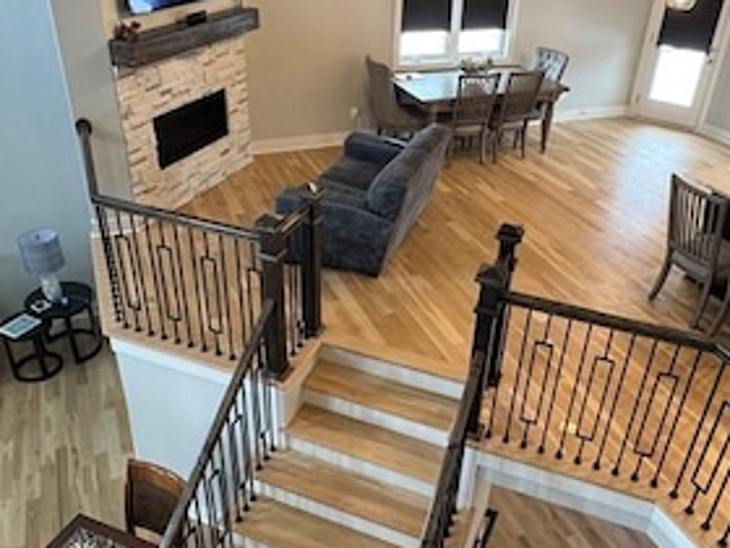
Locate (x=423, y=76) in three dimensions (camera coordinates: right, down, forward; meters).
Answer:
(0.67, -2.18, 7.41)

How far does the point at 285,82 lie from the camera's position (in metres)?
7.19

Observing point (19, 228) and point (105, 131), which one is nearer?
point (105, 131)

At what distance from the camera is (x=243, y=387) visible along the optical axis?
12.0ft

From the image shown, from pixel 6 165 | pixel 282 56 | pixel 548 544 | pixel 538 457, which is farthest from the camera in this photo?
pixel 282 56

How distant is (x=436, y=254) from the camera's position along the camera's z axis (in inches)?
215

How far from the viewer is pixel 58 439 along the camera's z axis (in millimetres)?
5511

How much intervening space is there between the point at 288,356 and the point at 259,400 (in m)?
0.30

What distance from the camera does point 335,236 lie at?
4.97m

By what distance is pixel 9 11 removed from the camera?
5429 millimetres

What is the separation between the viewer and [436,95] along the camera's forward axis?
6839 mm

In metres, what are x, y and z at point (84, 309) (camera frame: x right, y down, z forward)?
(-2.46, 0.31, 6.11)

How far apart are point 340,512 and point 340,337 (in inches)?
42.3

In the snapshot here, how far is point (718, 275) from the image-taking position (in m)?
4.48

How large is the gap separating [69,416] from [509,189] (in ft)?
14.8

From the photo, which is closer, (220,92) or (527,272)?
(527,272)

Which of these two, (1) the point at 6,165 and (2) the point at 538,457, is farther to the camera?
(1) the point at 6,165

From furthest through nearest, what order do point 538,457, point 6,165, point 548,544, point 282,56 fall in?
point 282,56 > point 6,165 > point 548,544 > point 538,457

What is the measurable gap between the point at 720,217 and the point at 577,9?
183 inches

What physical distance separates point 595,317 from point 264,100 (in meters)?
5.10

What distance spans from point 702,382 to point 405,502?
77.6 inches

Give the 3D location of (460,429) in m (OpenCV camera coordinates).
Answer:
(0.46, 0.74, 3.19)

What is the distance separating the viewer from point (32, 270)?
574 centimetres
